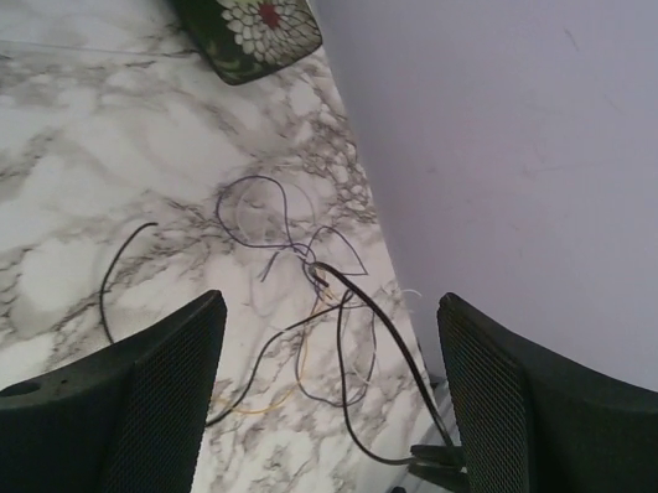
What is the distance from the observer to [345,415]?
0.51 m

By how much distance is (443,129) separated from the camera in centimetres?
63.3

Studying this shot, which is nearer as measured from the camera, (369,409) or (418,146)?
(369,409)

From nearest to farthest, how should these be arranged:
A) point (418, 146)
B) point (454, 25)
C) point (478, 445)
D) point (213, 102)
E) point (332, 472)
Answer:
point (478, 445) < point (213, 102) < point (332, 472) < point (454, 25) < point (418, 146)

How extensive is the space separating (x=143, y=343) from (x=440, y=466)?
0.15m

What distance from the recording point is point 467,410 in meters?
0.11

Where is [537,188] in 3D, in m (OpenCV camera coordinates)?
(0.258, -0.072, 0.595)

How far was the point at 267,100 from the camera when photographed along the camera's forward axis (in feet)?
1.63

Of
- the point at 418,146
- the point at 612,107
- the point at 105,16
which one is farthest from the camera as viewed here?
the point at 418,146

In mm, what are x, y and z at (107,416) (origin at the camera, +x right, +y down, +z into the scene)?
(-33, 26, 73)

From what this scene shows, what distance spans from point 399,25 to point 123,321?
19.78 inches

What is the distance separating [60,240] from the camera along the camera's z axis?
0.31 meters

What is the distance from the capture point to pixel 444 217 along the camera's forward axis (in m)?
0.67

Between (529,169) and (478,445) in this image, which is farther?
(529,169)

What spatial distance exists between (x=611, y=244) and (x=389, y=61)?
36.3 centimetres

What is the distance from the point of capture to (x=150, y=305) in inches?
14.03

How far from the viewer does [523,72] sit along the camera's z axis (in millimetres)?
560

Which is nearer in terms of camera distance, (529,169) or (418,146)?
(529,169)

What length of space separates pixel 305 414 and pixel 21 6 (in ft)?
1.29

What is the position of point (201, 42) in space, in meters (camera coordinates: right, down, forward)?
(-0.110, -0.175, 0.415)

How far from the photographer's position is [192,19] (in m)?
0.42

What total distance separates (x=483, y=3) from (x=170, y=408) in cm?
60.2

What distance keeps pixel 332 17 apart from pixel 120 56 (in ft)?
1.27
